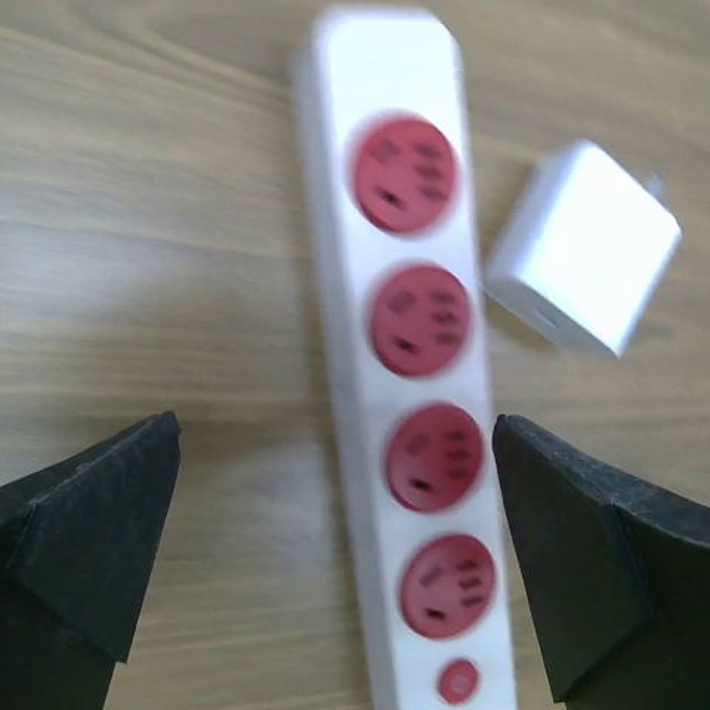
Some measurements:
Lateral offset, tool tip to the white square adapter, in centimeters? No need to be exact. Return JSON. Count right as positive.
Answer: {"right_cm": 8}
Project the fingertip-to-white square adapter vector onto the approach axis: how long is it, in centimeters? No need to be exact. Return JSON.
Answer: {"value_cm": 8}
